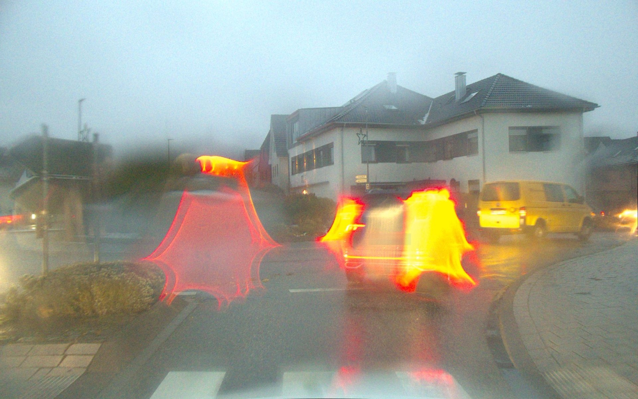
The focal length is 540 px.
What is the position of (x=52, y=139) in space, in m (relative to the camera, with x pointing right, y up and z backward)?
(-3.40, 0.68, -6.72)

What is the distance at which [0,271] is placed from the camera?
1149cm

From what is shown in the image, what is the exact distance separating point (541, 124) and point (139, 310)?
3602 centimetres

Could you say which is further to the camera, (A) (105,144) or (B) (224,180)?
(B) (224,180)

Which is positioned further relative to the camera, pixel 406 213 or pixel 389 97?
pixel 389 97

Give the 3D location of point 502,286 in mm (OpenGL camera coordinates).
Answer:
(3049, -1477, -9189)

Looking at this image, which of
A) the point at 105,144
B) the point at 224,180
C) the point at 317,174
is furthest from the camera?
the point at 317,174

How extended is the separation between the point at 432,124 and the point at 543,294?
35986mm

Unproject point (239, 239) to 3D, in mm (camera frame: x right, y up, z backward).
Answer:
(-2666, -1308, -16856)

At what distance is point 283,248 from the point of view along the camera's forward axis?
1528 cm

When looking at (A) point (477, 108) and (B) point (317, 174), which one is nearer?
(A) point (477, 108)

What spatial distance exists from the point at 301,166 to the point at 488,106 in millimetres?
21256

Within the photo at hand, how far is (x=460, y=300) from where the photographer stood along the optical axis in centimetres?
813

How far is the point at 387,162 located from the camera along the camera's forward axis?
43.5m

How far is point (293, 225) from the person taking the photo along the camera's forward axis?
1907 cm

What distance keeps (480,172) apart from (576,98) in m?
8.52

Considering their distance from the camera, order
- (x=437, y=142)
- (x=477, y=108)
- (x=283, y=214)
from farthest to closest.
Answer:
(x=437, y=142)
(x=477, y=108)
(x=283, y=214)

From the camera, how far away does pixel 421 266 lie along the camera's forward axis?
836 cm

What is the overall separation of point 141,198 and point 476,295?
1376 cm

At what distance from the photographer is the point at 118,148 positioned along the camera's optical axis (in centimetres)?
743

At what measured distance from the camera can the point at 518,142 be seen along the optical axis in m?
37.5

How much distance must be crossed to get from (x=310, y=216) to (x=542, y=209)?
7.75 m

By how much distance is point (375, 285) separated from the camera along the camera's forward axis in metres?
8.63
